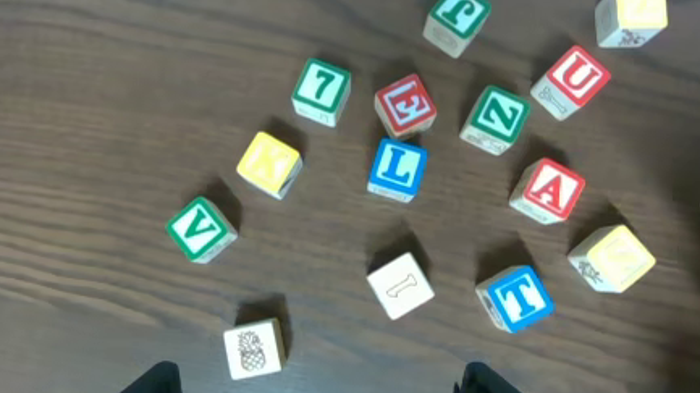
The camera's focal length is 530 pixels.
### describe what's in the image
Toy letter and picture blocks are scattered over a dark wood-grain surface, with dark gripper tips just visible at the bottom edge.

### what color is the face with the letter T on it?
blue with white

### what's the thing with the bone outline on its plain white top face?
It's a small toy block with a bone printed on it.

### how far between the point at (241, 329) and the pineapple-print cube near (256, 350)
1.5cm.

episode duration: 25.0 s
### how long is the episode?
The episode is 25.0 s long.

